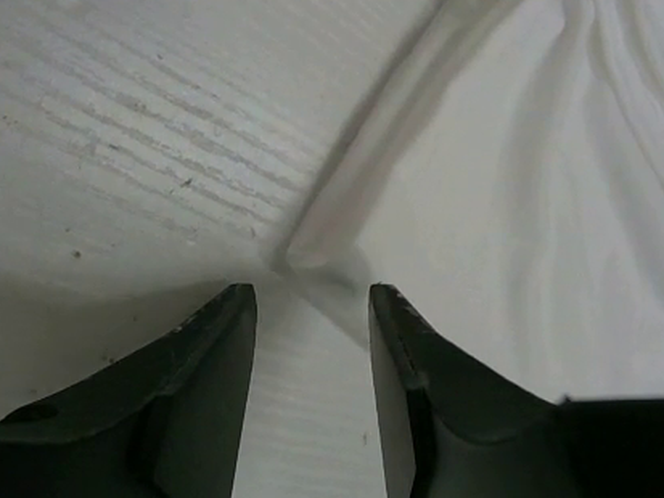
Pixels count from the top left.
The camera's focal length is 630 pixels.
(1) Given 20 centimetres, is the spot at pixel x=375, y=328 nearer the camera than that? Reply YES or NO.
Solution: YES
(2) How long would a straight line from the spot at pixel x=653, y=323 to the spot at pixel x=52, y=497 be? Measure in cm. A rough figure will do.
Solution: 27 centimetres
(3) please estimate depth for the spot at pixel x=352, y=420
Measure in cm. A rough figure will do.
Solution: 18 centimetres
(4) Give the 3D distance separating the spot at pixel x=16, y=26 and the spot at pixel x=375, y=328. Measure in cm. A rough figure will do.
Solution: 9 centimetres
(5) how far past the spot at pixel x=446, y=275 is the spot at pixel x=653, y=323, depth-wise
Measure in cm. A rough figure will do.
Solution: 8 centimetres
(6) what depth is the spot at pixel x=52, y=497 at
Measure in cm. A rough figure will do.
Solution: 5 centimetres
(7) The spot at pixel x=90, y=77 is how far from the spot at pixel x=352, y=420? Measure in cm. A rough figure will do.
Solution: 11 centimetres
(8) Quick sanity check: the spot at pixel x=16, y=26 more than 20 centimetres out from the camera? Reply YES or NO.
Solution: NO
